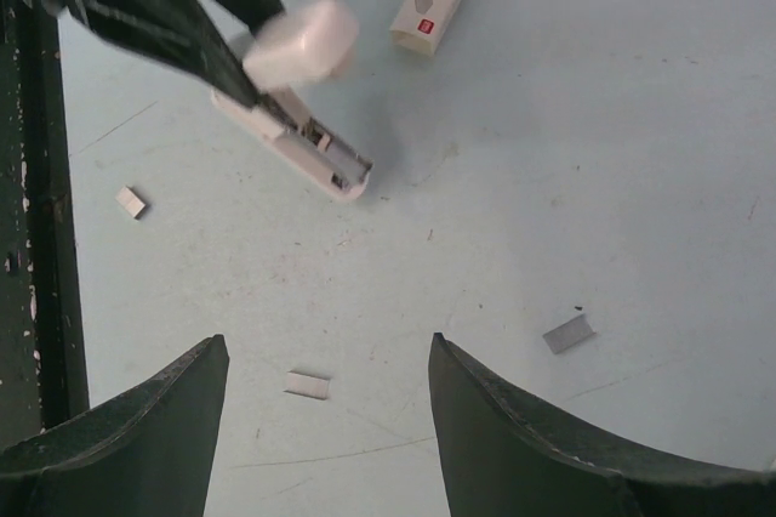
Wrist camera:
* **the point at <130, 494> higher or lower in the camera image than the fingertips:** lower
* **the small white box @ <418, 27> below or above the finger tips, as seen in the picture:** above
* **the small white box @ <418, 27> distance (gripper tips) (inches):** 10.3
